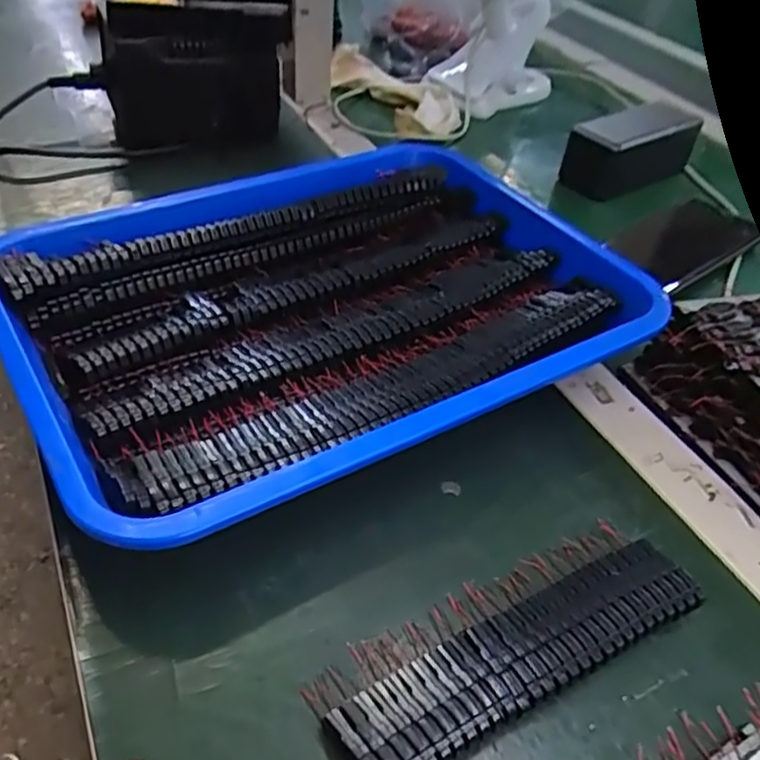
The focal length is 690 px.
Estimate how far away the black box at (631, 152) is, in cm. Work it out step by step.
Edge pixels: (559, 173), (702, 125)
Actual size ≈ 13.4 cm
Size in the image = √((702 - 559)² + (173 - 125)²) = 151 px
Distance = focal length × actual size / size in the image = 690 × 13.4 / 151 = 61.2 cm
